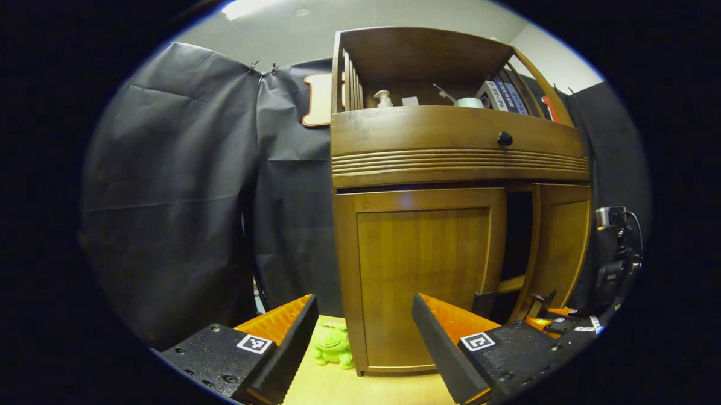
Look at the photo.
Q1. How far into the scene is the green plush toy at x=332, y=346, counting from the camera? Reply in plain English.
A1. Close to 384 mm.

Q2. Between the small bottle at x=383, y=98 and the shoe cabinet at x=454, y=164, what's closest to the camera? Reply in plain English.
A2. the shoe cabinet

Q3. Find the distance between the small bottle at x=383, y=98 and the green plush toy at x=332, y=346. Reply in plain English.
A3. About 818 mm.

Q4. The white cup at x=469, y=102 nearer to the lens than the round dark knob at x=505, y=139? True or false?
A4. False

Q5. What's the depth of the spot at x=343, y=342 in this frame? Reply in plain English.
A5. Roughly 389 mm from the viewpoint.

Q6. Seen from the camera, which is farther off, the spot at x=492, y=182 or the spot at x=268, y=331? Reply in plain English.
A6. My answer is the spot at x=492, y=182.

